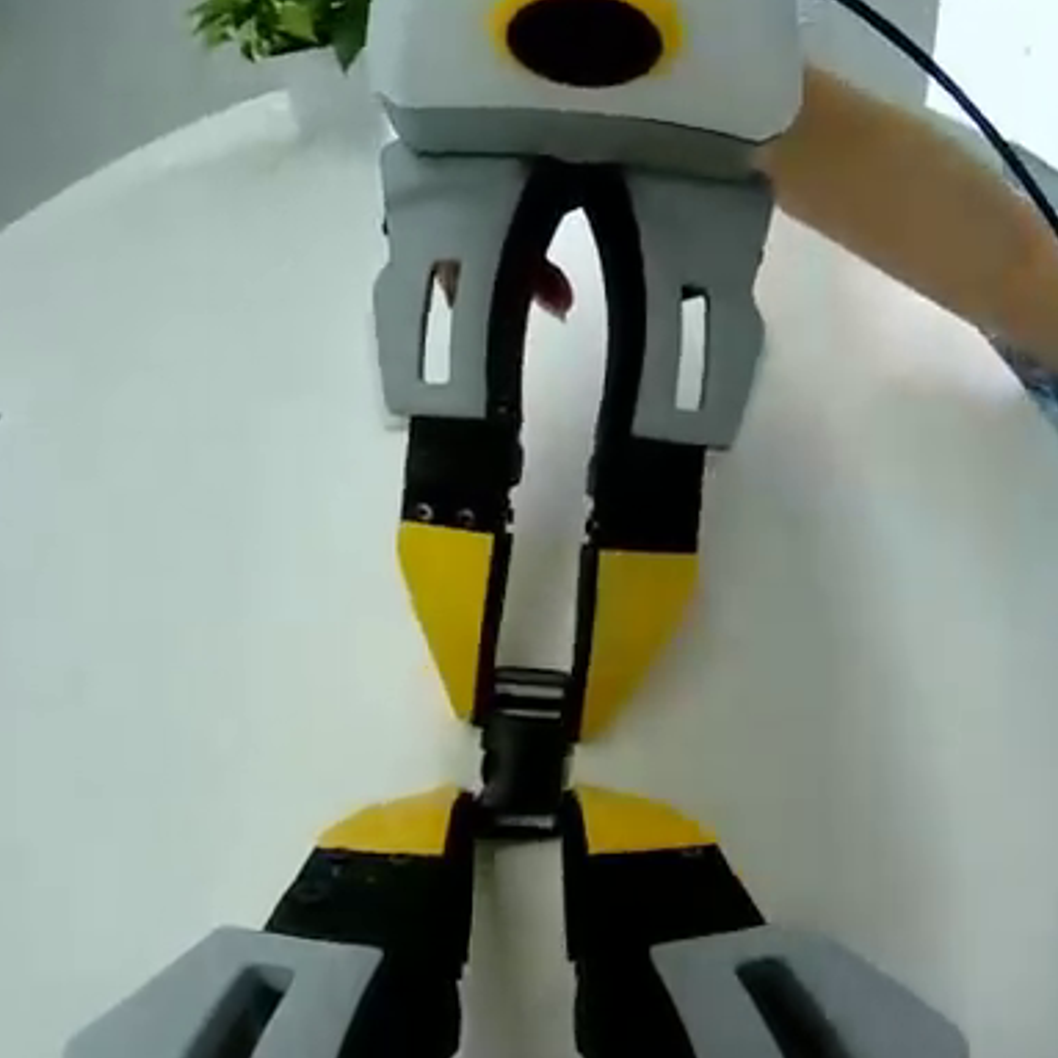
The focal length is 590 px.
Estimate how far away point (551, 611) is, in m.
0.15
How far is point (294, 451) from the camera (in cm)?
19.8
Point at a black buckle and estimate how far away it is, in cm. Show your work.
Pixel: (523, 738)
Edges: (483, 751), (566, 754)
Span in the image = √((566 - 483)² + (754 - 751)²) = 83 px
Physical span ≈ 1.9 cm
Depth = focal length × physical span / span in the image = 590 × 1.9 / 83 = 13.5 cm
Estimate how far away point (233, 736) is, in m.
0.13
